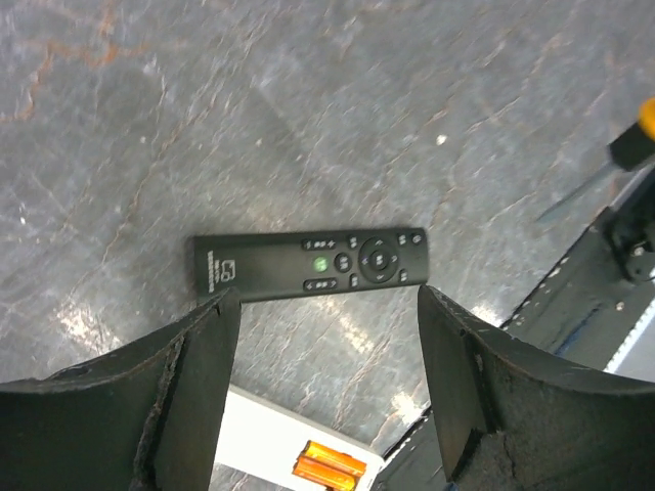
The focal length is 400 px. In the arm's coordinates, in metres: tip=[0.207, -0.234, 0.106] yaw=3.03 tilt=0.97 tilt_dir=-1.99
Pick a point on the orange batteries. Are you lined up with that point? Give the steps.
Orange batteries: pixel (328, 465)
Spot straight below the gripper: (269, 286)
Error right in the picture ≈ 0.034 m
Error up in the picture ≈ -0.108 m
Picture right, in the arm's axes = (cos(yaw), sin(yaw)) = (cos(3.03), sin(3.03)) = (-0.994, 0.111)
Picture up, in the arm's axes = (-sin(yaw), cos(yaw)) = (-0.111, -0.994)
Move = error right × picture right + error up × picture up = 0.034 × (-0.994, 0.111) + (-0.108) × (-0.111, -0.994) = (-0.022, 0.111) m
Target = tip + move = (0.207, -0.234) + (-0.022, 0.111) = (0.185, -0.123) m
Length of the move = √((-0.022)² + 0.111²) = 0.113 m
Lined up (within 0.02 m)? 0.113 ≥ 0.02, so no
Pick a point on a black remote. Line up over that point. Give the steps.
Black remote: pixel (311, 264)
Spot straight below the gripper: (269, 286)
Error right in the picture ≈ 0.025 m
Error up in the picture ≈ 0.012 m
Picture right, in the arm's axes = (cos(yaw), sin(yaw)) = (cos(3.03), sin(3.03)) = (-0.994, 0.111)
Picture up, in the arm's axes = (-sin(yaw), cos(yaw)) = (-0.111, -0.994)
Move = error right × picture right + error up × picture up = 0.025 × (-0.994, 0.111) + 0.012 × (-0.111, -0.994) = (-0.026, -0.009) m
Target = tip + move = (0.207, -0.234) + (-0.026, -0.009) = (0.181, -0.243) m
Length of the move = √((-0.026)² + (-0.009)²) = 0.028 m
Lined up already (within 0.02 m)? 0.028 ≥ 0.02, so no
